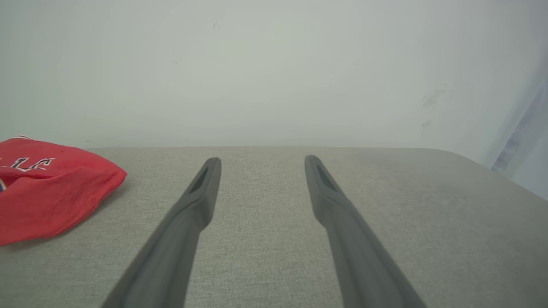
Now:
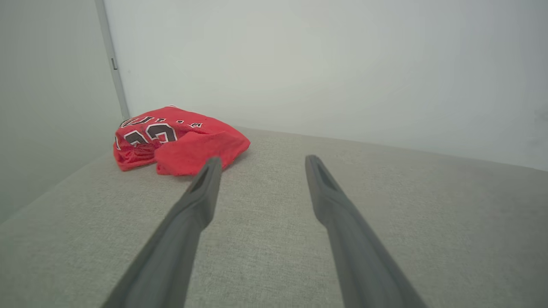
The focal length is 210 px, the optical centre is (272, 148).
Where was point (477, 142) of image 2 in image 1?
[382, 131]
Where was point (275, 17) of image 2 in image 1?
[162, 15]
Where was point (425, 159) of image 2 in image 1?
[334, 158]
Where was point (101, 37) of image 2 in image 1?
out of view
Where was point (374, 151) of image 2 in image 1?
[285, 157]
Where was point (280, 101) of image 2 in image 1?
[186, 111]
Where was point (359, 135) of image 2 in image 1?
[278, 138]
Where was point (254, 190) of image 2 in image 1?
[123, 243]
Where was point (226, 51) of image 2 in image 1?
[107, 56]
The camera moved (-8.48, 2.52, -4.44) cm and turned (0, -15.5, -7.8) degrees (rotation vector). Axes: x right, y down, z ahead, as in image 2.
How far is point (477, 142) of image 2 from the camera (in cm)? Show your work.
Same point in image 1: (382, 131)
Lens distortion: too large to triangulate
Depth ≈ 64.6 cm
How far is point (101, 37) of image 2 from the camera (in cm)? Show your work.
Same point in image 1: out of view, so can't triangulate
Depth ≈ 61.9 cm
